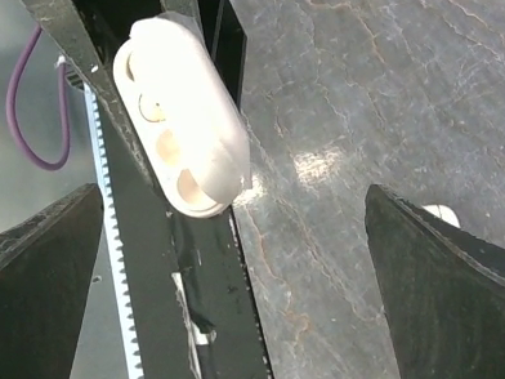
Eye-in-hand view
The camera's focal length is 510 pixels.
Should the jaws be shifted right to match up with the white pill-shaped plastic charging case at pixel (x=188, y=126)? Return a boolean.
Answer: false
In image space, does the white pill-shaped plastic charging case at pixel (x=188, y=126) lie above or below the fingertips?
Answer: above
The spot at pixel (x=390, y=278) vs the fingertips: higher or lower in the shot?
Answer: lower
